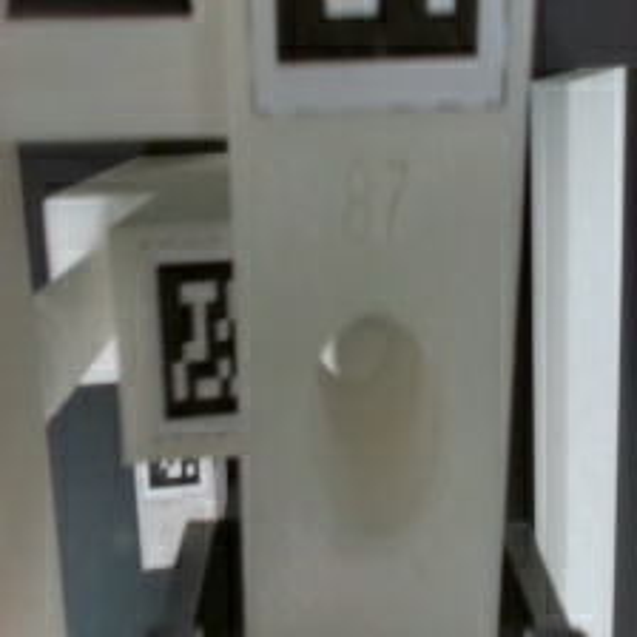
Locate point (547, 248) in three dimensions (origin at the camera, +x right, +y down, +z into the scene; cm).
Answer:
(9.3, -1.5, 18.7)

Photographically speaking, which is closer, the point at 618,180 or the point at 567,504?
the point at 618,180

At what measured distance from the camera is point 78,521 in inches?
8.48

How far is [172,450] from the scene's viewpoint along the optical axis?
10.2cm

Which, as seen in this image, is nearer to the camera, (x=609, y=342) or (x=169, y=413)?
(x=169, y=413)

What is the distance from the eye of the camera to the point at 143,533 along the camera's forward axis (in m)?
0.183

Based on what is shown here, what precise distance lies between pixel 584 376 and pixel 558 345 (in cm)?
1.2

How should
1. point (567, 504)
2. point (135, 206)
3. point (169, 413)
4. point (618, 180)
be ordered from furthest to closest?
point (567, 504), point (618, 180), point (135, 206), point (169, 413)

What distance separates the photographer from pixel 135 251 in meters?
0.095

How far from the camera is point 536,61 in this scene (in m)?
0.187

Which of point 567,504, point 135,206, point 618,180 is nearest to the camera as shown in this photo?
point 135,206

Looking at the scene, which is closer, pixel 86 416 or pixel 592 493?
pixel 592 493

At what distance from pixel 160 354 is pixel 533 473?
0.184m

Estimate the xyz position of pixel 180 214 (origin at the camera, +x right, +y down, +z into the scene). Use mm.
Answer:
(-32, -13, 102)

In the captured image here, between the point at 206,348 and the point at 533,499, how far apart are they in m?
0.181

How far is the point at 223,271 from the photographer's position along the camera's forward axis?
0.319 feet

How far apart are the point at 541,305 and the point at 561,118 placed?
49 mm

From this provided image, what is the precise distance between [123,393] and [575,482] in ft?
0.567

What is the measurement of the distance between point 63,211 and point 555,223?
0.174m

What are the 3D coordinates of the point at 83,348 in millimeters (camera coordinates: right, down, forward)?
(-56, 5, 106)

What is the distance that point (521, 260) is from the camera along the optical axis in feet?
0.658

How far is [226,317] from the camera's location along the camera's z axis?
9.9cm

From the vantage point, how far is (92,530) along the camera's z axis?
0.216m
